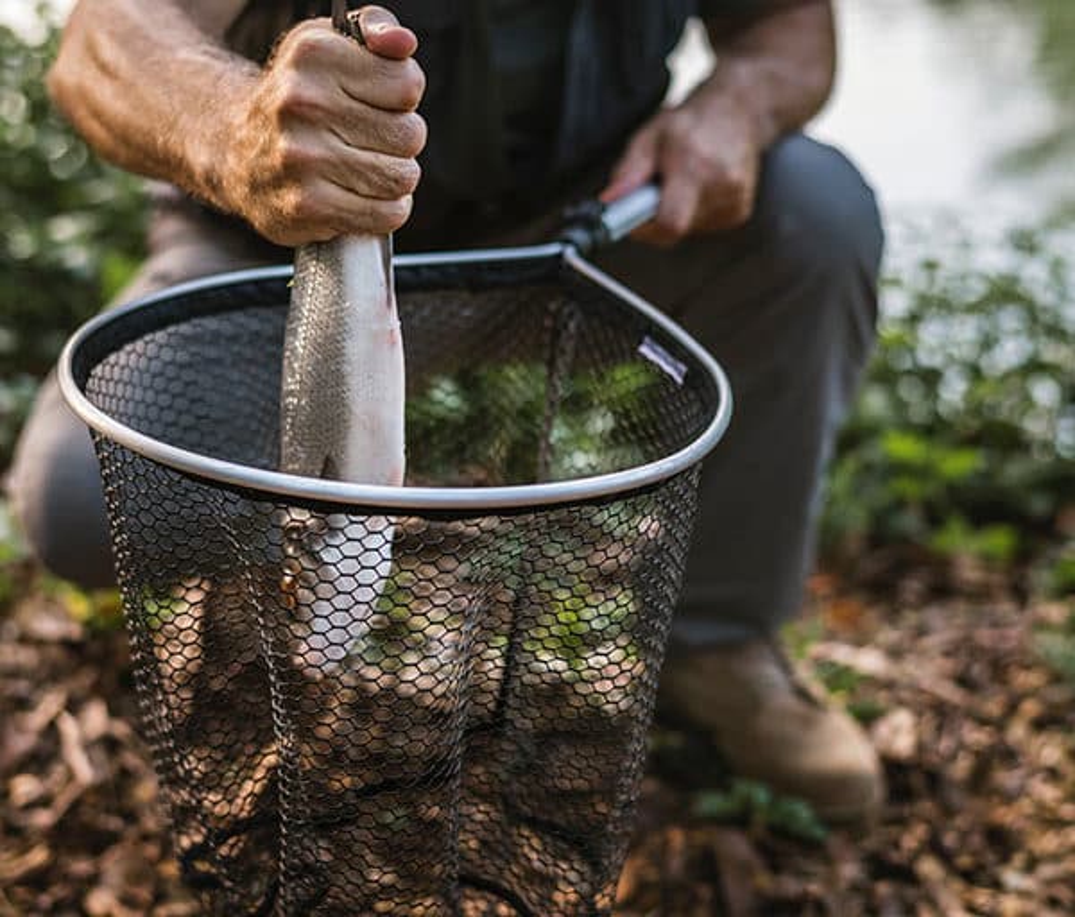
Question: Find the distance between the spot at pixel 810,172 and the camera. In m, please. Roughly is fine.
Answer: 1.5 m

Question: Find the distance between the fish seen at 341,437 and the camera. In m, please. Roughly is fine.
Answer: 1.1 m

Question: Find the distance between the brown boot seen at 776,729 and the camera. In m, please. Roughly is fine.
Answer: 1.5 m

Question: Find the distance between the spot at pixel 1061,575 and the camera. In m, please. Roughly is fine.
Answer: 1.8 m

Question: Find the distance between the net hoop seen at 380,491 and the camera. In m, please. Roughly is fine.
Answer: 1.0 m

